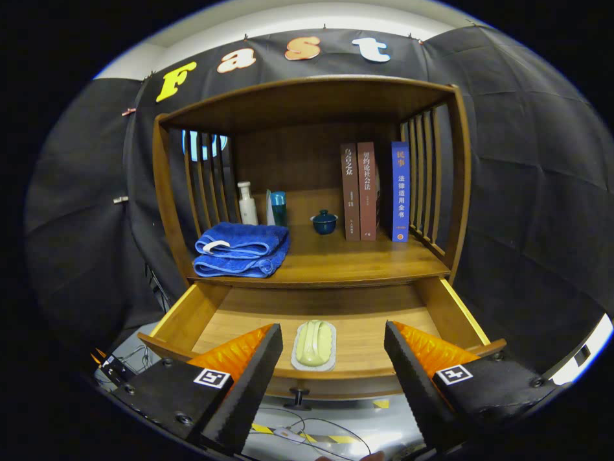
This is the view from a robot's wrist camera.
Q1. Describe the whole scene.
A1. A wooden shelf unit with an open drawer stands in front of black fabric, with colourful letters hung above it. On the shelf are a folded blue cloth, a white bottle, a small dark blue pot and some thick books, and a pale green item lies in the drawer. Two gripper fingers with orange pads reach in from the bottom of the view.

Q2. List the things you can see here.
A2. Wooden shelf, open drawer, folded blue towel, white bottle, small dark blue pot, books, pale green item, colourful letters, black fabric, gripper fingers

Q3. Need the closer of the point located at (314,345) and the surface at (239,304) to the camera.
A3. The point located at (314,345) is the nearer one.

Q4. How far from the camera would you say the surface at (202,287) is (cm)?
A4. About 41.1 centimeters.

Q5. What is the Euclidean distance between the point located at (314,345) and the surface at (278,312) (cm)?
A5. I get 16.0 centimeters.

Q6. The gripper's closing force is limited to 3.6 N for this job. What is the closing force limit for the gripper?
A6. 3.6 N

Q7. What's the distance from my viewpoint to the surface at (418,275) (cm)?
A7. Maybe 32.1 centimeters.

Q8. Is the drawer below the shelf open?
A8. Yes, it's open.

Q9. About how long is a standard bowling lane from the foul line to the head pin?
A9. It is about 18.3 metres, or 60 feet, long.

